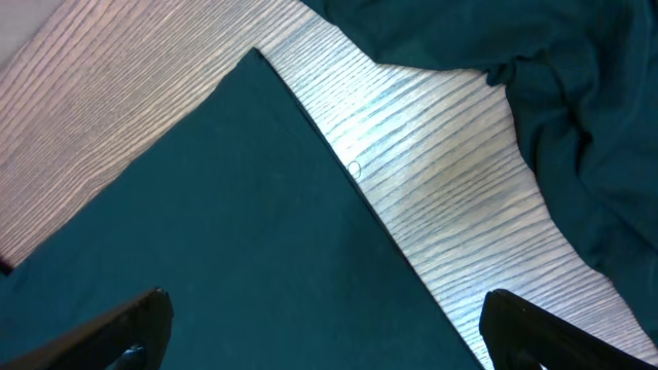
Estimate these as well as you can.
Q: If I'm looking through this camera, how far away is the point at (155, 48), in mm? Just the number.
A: 308
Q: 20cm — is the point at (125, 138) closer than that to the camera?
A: No.
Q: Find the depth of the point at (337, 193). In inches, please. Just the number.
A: 11.3
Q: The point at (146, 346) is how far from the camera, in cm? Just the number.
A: 8.3
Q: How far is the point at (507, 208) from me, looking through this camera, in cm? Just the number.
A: 26.0
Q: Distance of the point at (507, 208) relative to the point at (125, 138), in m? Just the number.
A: 0.352
